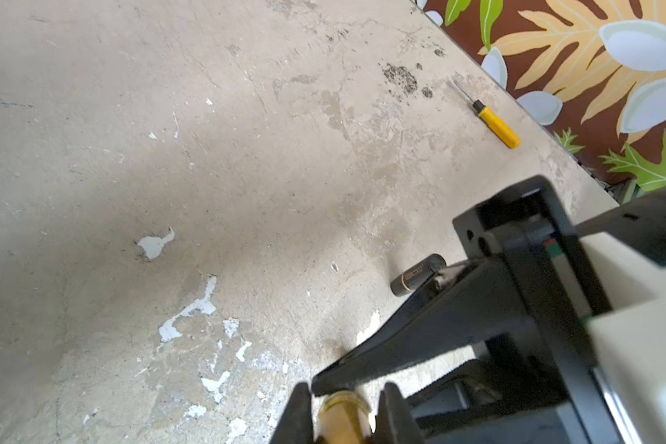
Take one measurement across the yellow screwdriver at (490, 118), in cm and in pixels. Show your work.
Real span ≈ 14.0 cm
Opposite edges: (452, 80), (517, 145)
Span in pixels = sqrt((517 - 452)^2 + (145 - 80)^2) = 92 px
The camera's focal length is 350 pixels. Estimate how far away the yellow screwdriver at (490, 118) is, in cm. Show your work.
Distance = focal length * real span / span in pixels = 350 * 14.0 / 92 = 53.3 cm
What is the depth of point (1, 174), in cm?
30.1
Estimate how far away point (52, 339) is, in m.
0.266
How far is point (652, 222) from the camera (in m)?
0.136
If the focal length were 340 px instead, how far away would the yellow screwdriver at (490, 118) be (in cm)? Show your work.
Distance = focal length * real span / span in pixels = 340 * 14.0 / 92 = 51.7 cm
